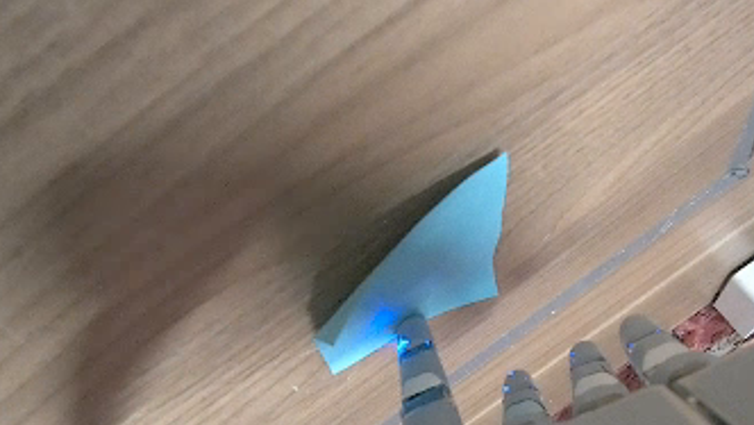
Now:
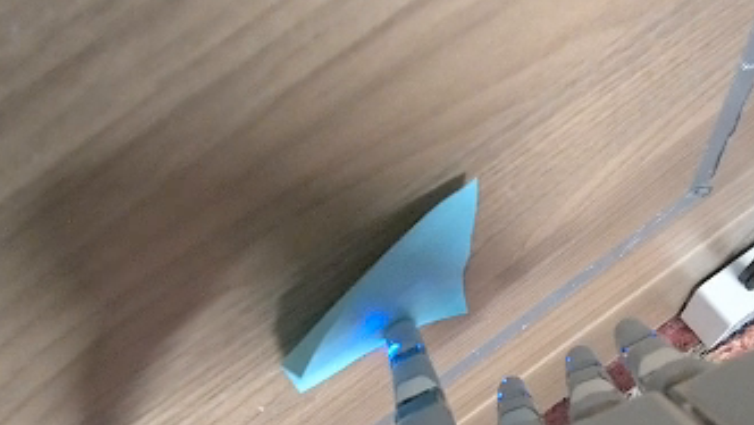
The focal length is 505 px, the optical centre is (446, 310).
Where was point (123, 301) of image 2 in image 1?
[168, 276]
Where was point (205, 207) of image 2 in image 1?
[245, 184]
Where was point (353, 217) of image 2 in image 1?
[386, 195]
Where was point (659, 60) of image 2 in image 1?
[697, 33]
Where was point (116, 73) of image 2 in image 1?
[164, 48]
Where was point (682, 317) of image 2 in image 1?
[716, 305]
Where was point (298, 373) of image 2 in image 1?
[332, 353]
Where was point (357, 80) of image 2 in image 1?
[392, 55]
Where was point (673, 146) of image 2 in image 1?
[709, 125]
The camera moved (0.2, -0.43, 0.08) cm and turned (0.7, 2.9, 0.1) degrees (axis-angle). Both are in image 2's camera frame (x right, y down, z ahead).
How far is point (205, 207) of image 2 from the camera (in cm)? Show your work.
Match in image 1: (245, 184)
Lens distortion: small, but non-square pixels can throw off triangulation
Depth ≈ 11.9 cm
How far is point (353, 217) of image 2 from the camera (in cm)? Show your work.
Match in image 1: (386, 195)
Lens distortion: small, but non-square pixels can throw off triangulation
Depth ≈ 14.8 cm
